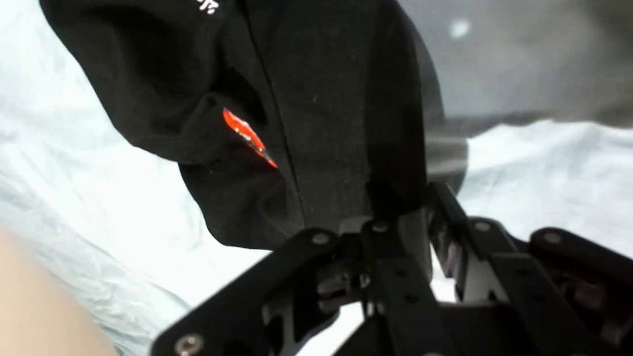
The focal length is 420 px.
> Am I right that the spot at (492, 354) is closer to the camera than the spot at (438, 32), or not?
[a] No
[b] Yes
b
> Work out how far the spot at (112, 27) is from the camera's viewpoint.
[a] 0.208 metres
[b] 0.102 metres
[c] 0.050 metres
a
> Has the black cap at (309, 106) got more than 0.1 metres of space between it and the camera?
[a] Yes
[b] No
a
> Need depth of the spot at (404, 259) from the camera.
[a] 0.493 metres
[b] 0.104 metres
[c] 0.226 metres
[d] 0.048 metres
b
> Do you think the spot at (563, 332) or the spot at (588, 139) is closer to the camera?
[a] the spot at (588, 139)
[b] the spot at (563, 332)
b
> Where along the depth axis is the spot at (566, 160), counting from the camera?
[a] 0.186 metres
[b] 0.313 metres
a
